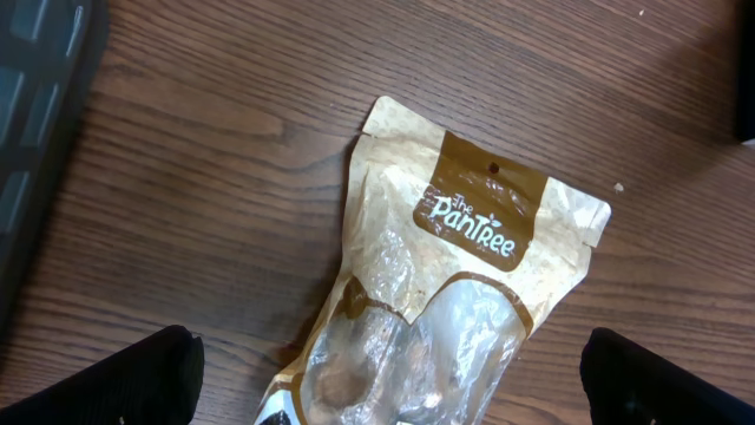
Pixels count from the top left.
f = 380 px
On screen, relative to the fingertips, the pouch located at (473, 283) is higher.
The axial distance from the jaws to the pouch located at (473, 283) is 107 millimeters.
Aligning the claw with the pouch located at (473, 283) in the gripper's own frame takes 53 millimeters right and 58 millimeters down.
